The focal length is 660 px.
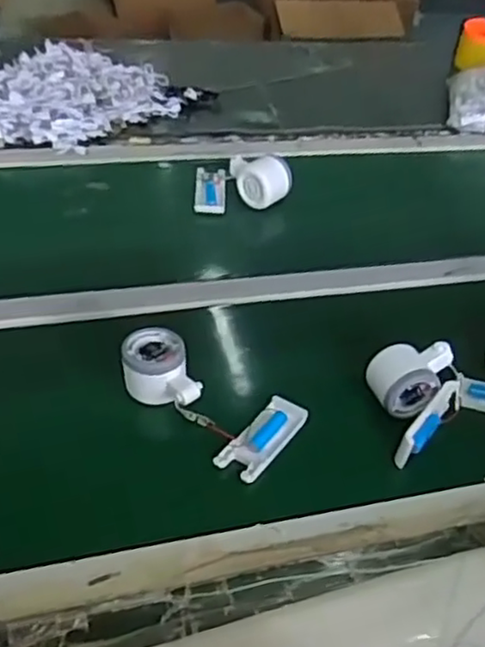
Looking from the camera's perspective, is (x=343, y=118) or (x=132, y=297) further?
(x=343, y=118)

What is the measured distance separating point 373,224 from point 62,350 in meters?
0.597

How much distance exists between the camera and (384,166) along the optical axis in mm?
1146

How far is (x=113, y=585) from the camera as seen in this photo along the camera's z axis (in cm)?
49.5

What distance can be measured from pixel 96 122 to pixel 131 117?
0.064m

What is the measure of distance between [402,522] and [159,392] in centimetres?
25.5

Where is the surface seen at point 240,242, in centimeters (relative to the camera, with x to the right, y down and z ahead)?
(-0.2, -10.6, 93.3)

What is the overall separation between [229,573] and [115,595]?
8.9 centimetres

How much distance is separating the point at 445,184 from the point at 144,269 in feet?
1.915

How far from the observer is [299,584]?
495 mm

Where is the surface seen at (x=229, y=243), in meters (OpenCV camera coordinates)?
(-0.017, -0.103, 0.931)

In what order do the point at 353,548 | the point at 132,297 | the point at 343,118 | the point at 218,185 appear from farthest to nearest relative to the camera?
the point at 343,118
the point at 218,185
the point at 132,297
the point at 353,548

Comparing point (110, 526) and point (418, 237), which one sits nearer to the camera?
point (110, 526)

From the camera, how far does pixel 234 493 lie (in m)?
0.580

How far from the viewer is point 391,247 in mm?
1216

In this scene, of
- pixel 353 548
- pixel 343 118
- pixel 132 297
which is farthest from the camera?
pixel 343 118

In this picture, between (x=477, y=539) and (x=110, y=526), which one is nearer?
(x=477, y=539)

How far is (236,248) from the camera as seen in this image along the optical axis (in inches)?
36.78

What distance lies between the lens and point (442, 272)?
0.845 metres

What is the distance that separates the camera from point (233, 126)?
1.132 meters

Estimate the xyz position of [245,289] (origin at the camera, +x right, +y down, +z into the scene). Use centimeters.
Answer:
(0.4, -3.9, 83.3)

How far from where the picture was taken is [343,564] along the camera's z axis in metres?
0.505

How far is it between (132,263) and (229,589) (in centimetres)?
49.1
